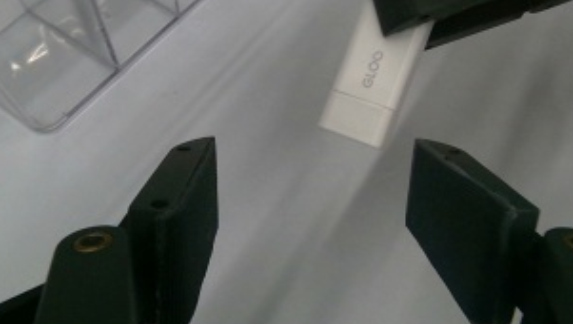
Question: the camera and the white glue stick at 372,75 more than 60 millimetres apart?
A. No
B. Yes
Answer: B

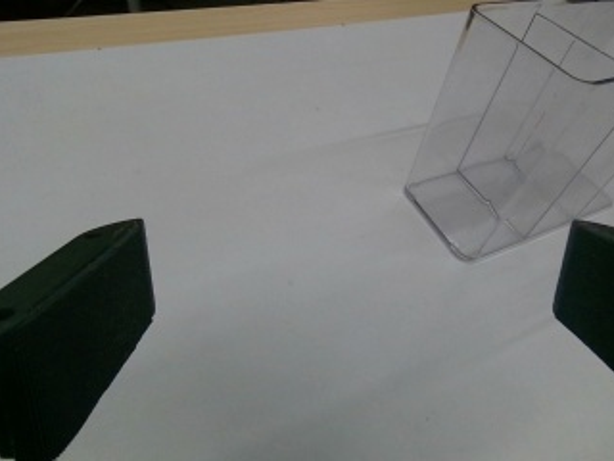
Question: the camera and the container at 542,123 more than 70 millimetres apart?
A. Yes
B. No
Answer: A

